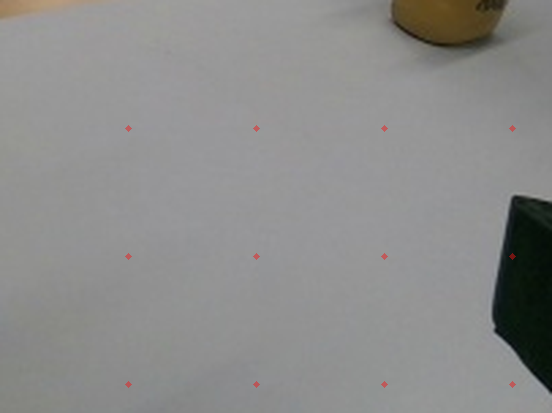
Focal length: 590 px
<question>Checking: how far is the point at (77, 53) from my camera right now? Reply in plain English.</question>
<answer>I'd say 379 millimeters.</answer>
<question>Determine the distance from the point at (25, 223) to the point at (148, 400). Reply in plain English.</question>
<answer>Looks like 105 millimeters.</answer>
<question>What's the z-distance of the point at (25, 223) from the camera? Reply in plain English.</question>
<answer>The camera is 256 millimeters from the point at (25, 223).</answer>
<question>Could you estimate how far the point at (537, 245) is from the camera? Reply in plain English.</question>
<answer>That's 93 millimeters.</answer>
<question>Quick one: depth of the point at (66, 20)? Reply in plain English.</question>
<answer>Its depth is about 410 millimeters.</answer>
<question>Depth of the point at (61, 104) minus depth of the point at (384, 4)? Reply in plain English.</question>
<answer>Just about -180 millimeters.</answer>
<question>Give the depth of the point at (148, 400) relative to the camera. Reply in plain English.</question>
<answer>It's roughly 205 millimeters from the lens.</answer>
